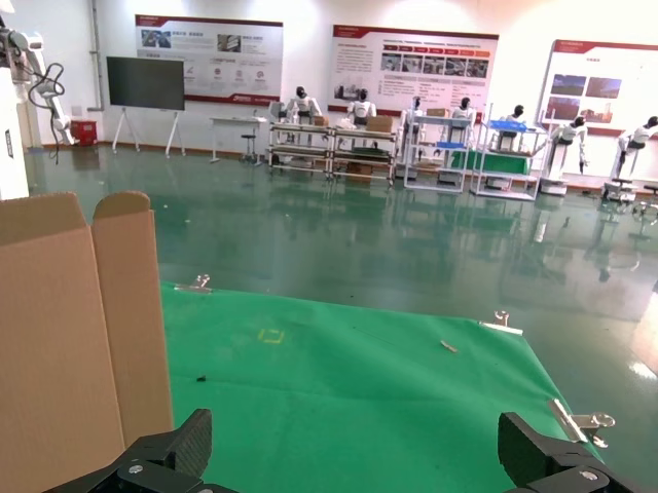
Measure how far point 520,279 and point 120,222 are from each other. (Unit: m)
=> 2.98 m
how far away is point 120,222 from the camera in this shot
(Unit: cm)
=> 32 cm
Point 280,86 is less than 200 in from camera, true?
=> no
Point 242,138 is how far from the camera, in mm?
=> 6445 mm
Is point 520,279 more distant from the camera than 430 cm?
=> no
